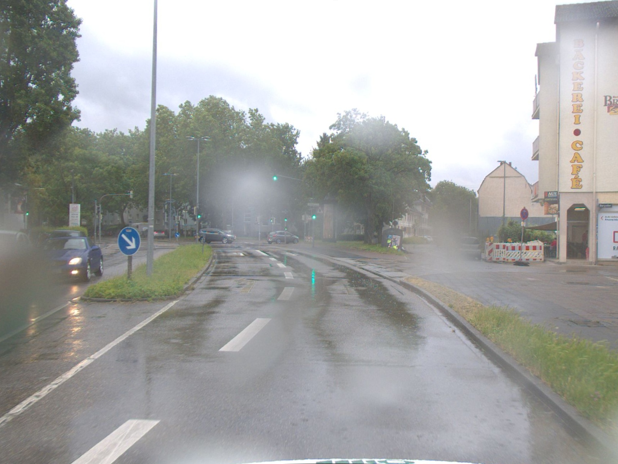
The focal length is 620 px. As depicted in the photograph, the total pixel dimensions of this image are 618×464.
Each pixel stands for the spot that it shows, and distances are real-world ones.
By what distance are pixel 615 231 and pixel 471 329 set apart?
1041 inches

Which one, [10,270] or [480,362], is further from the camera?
[10,270]

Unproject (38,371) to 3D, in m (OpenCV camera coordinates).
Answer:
(-2.82, 1.38, 6.61)

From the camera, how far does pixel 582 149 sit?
1284 inches

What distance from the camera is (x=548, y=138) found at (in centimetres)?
3879

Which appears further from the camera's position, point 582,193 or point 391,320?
point 582,193

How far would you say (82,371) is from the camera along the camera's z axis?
21.9 feet

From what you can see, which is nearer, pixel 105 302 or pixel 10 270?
pixel 105 302

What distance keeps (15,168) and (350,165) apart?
80.1 feet

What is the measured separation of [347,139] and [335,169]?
284 centimetres

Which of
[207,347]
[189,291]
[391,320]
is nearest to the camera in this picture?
[207,347]

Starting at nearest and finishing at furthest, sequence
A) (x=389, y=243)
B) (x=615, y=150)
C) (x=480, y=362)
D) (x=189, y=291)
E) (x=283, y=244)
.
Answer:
1. (x=480, y=362)
2. (x=189, y=291)
3. (x=615, y=150)
4. (x=389, y=243)
5. (x=283, y=244)

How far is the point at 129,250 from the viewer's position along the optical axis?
536 inches

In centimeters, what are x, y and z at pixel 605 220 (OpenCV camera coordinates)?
(1564, -58, 3232)

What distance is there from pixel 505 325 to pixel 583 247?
106 ft

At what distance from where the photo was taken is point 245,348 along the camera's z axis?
26.3 feet

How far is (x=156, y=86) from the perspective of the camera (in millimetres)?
16927

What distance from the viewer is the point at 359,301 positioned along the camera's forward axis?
13.3 meters

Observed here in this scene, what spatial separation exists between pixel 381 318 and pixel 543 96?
107ft

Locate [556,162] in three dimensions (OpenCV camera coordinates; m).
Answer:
(15.57, -4.17, 38.62)

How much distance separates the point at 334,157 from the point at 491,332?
41.3 m

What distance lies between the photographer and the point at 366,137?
5128 cm

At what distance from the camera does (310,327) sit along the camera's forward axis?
9.64 meters
